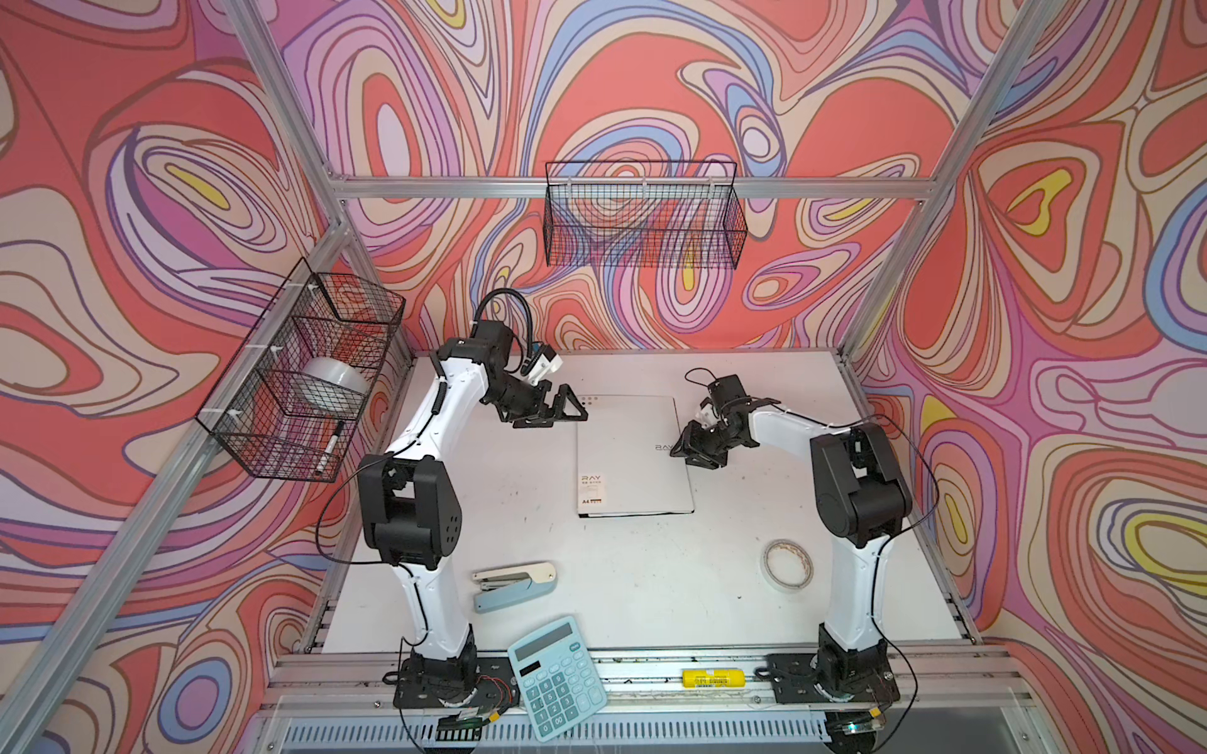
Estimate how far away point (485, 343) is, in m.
0.664
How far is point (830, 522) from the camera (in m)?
0.588
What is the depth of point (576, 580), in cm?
85.5
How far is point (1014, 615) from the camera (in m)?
0.763
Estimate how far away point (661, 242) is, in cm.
104.8
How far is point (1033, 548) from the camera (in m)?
0.728
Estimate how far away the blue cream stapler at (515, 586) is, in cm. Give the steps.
Edge pixels: (475, 592), (555, 580)
Physical span ≈ 14.5 cm
Apparent span = √((555 - 475)² + (592 - 580)²) = 81 px
Focal length ≈ 460 px
Depth = focal length · physical span / apparent span = 460 · 14.5 / 81 = 82.3 cm
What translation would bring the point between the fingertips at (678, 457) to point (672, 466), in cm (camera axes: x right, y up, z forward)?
-1.3, -2.0, -0.3
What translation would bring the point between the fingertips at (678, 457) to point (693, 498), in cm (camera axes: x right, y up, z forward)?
2.1, -7.8, -6.0
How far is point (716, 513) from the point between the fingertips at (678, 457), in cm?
14.4
